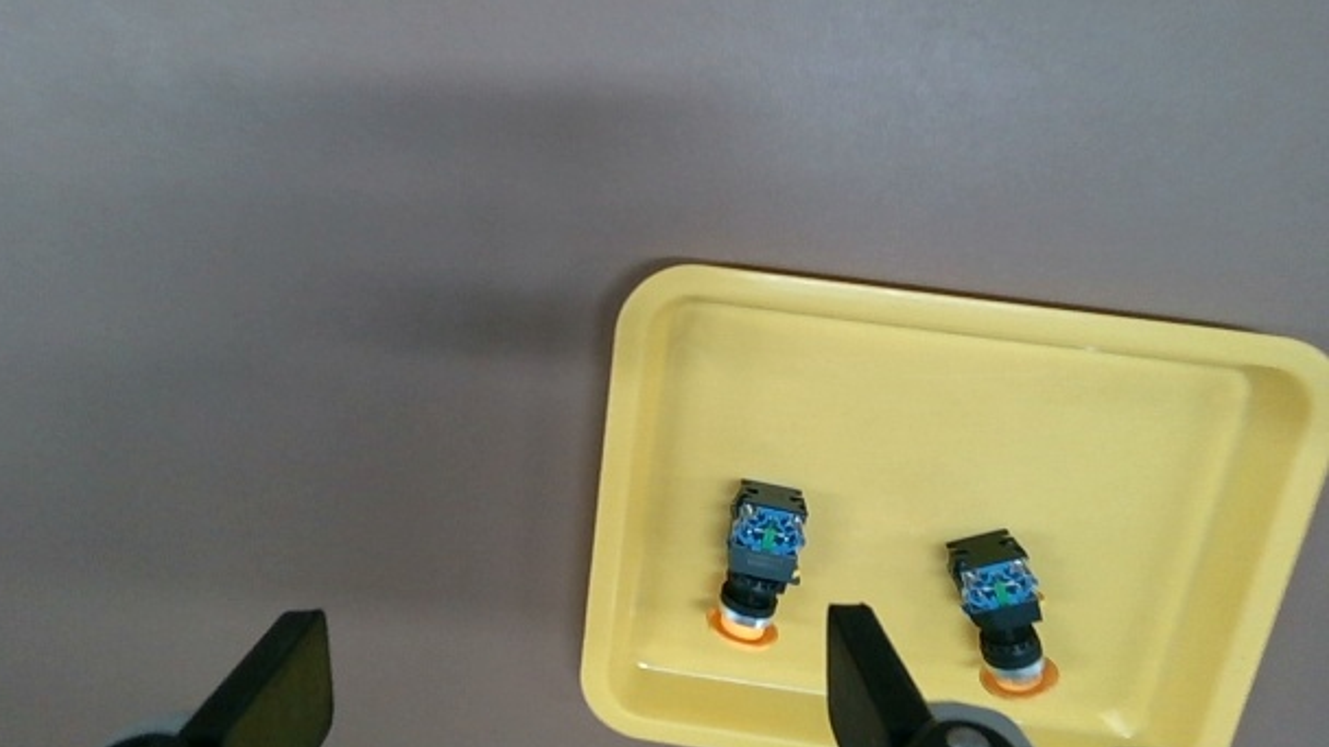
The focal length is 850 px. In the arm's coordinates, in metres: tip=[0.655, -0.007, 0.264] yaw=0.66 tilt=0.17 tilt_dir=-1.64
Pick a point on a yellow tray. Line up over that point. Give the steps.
Yellow tray: at (1150, 453)
Where the gripper would land: (664, 315)
Offset right in the picture ≈ 0.241 m
Offset up in the picture ≈ -0.073 m
Picture right, in the arm's axes = (cos(yaw), sin(yaw)) = (cos(0.66), sin(0.66)) = (0.790, 0.613)
Picture up, in the arm's axes = (-sin(yaw), cos(yaw)) = (-0.613, 0.790)
Move = offset right × picture right + offset up × picture up = 0.241 × (0.790, 0.613) + (-0.073) × (-0.613, 0.790) = (0.235, 0.090) m
Target = tip + move = (0.655, -0.007) + (0.235, 0.090) = (0.890, 0.083) m
Distance to move = √(0.235² + 0.090²) = 0.252 m
Lined up to begin with (within 0.02 m)? 0.252 ≥ 0.02, so no
